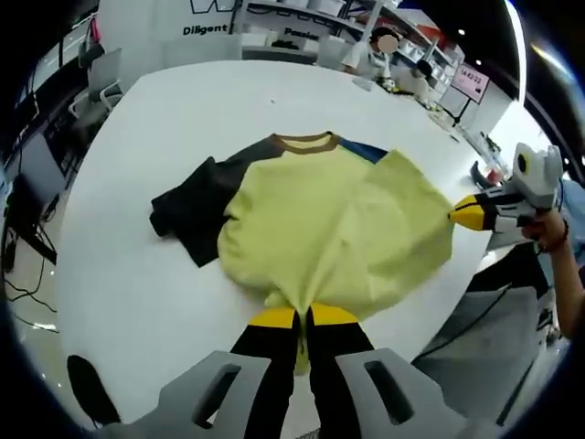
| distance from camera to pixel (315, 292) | 115 mm. |
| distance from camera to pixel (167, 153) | 261 mm. |
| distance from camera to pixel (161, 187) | 224 mm. |
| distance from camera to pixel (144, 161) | 240 mm. |
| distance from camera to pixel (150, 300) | 148 mm. |
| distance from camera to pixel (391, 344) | 180 mm. |
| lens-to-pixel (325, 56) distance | 1624 mm. |
